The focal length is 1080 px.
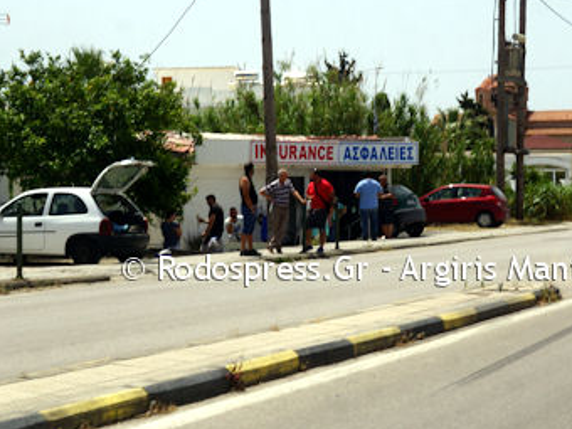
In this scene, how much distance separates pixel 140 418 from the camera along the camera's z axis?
6955 millimetres

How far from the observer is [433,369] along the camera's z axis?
862 centimetres

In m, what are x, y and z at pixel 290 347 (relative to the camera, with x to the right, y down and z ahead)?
(0.04, 1.11, 9.03)

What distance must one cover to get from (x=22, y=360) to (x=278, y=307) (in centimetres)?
449

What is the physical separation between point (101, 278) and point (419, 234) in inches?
616

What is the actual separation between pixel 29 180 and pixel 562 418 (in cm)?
2257

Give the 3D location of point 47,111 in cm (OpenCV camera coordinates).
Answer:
(-591, -256, 2759)

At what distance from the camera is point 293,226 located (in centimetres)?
2733

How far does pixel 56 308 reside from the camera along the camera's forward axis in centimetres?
1385

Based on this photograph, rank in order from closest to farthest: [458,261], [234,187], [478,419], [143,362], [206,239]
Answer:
1. [478,419]
2. [143,362]
3. [458,261]
4. [206,239]
5. [234,187]

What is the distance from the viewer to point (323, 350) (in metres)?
8.98

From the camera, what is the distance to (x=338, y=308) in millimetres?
12878

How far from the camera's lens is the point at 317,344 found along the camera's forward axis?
9146 mm

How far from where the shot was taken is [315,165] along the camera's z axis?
112 ft

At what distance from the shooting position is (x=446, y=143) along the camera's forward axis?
141ft

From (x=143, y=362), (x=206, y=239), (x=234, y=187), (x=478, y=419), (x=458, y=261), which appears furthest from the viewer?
(x=234, y=187)

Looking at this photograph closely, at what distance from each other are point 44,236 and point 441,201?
63.9ft

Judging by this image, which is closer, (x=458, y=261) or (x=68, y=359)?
(x=68, y=359)

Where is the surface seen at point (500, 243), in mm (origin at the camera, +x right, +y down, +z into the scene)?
(5751, 768, 28662)

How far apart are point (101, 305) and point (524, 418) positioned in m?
8.27

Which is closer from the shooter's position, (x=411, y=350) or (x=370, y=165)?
(x=411, y=350)

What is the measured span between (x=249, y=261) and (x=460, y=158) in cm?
2294

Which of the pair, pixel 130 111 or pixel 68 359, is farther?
pixel 130 111
